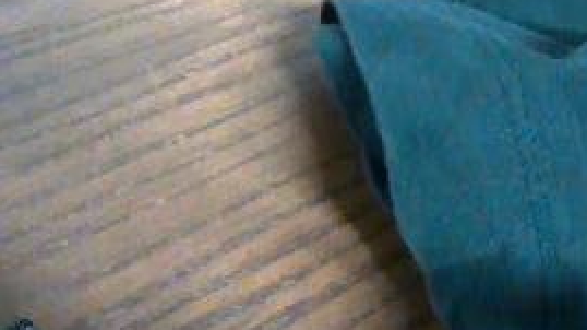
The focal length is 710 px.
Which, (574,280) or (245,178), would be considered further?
(245,178)

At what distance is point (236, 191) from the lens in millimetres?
154

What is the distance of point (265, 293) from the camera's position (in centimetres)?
14.5

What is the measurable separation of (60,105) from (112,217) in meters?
0.028

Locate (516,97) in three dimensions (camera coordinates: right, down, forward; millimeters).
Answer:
(45, -14, 138)

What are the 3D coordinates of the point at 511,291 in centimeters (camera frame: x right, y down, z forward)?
(4.0, 2.3, 12.8)

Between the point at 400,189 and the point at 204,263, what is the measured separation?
0.141 ft

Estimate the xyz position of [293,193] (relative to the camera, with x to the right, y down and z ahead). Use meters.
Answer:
(0.001, 0.006, 0.156)

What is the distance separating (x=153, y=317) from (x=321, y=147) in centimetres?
5.2

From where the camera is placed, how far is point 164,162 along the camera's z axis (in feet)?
0.507

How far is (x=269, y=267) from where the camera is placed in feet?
0.484

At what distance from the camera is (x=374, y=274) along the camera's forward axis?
15.1 centimetres

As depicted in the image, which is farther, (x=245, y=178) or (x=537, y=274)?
(x=245, y=178)

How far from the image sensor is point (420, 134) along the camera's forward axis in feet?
0.432

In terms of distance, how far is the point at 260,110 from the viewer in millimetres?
165

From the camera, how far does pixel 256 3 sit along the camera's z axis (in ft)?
0.593

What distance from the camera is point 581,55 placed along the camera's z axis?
0.148 metres

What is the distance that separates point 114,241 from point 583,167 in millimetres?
94

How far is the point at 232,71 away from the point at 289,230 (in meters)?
0.042

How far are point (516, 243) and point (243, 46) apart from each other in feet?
0.268

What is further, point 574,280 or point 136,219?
point 136,219
